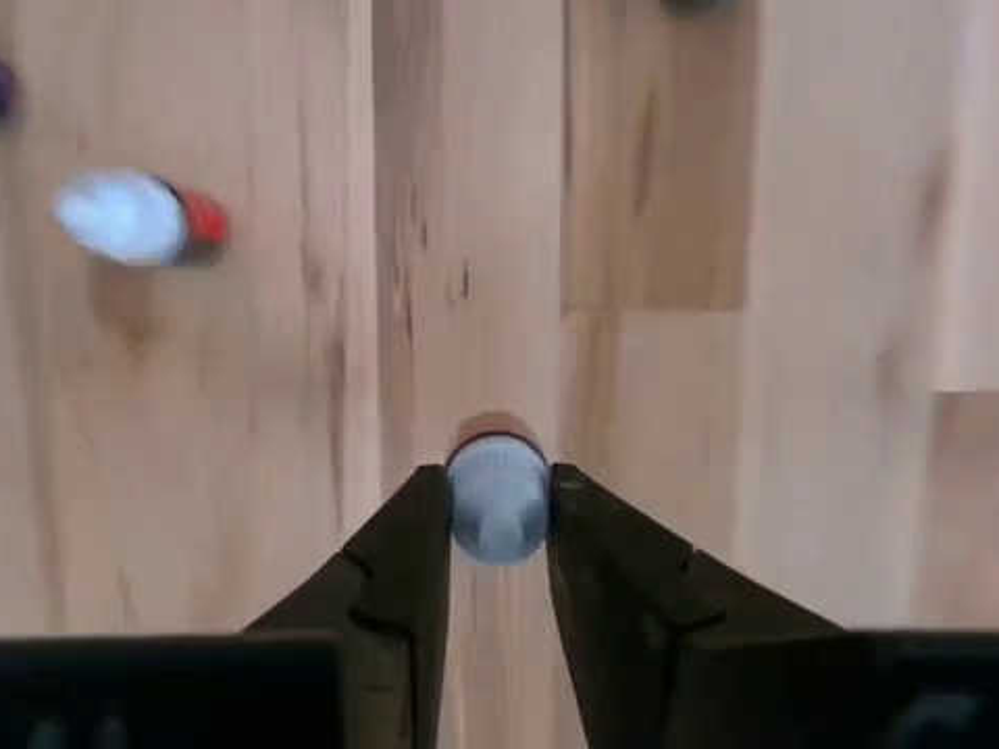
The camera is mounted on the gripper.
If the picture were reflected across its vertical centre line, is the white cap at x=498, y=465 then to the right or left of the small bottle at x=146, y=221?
left

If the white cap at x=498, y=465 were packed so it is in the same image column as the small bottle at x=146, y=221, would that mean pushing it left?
yes

